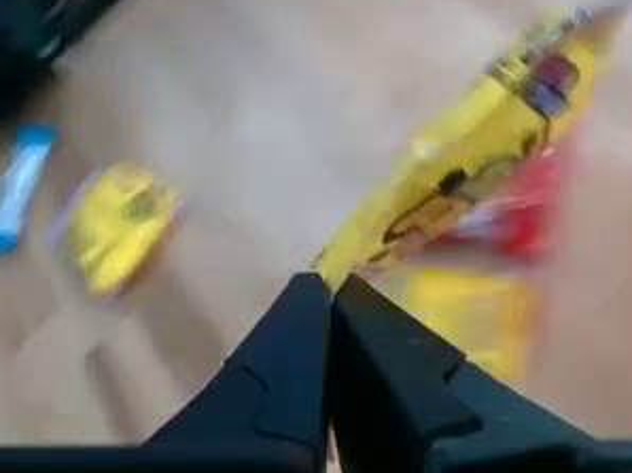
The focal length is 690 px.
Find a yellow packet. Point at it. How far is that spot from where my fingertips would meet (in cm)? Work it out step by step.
Where the fingertips would meet: at (334, 302), depth ≈ 10.9 cm
Yellow packet: at (124, 208), depth ≈ 43.0 cm
Ahead = object depth - fingertip depth = 43.0 - 10.9 = 32.1 cm
Right of the fingertips ≈ -10.0 cm
Down from the fingertips ≈ -0.4 cm
Distance = sqrt(ahead^2 + right^2 + down^2) = sqrt(32.1^2 + (-10.0)^2 + (-0.4)^2) = 33.6 cm
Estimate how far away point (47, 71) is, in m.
0.526
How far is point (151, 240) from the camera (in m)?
0.419
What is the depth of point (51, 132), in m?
0.501
